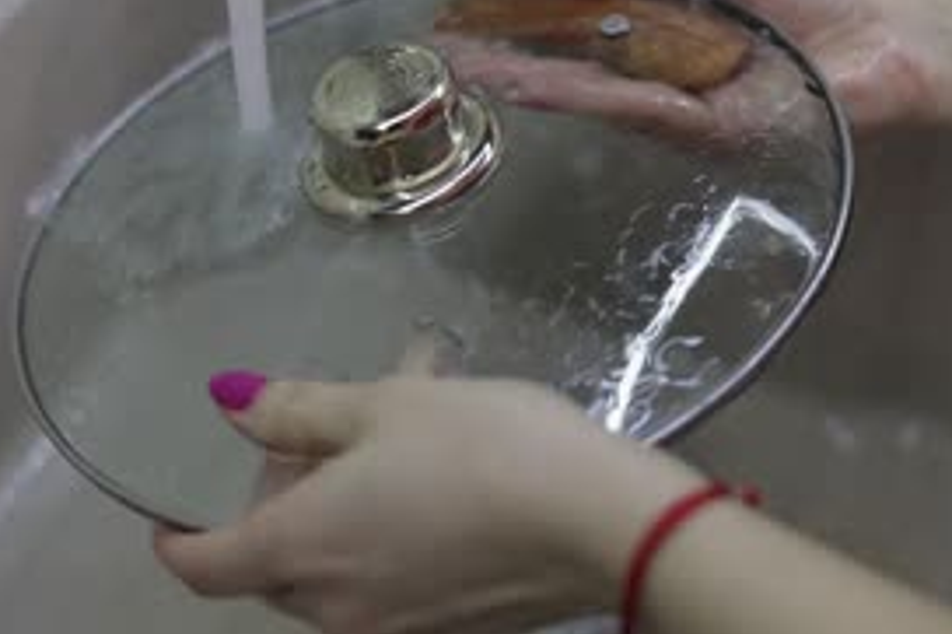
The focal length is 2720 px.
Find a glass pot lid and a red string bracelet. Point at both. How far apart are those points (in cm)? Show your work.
Glass pot lid: pixel (439, 222), depth ≈ 85.2 cm
Red string bracelet: pixel (656, 548), depth ≈ 72.9 cm
Offset in the image plane ≈ 10.9 cm
Depth offset = 85.2 − 72.9 = 12.3 cm
Total distance = √(offset in the image plane² + depth offset²) = √(10.9² + 12.3²) = 16.4 cm
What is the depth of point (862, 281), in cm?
110.0
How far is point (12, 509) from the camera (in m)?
1.07
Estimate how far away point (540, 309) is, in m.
0.83
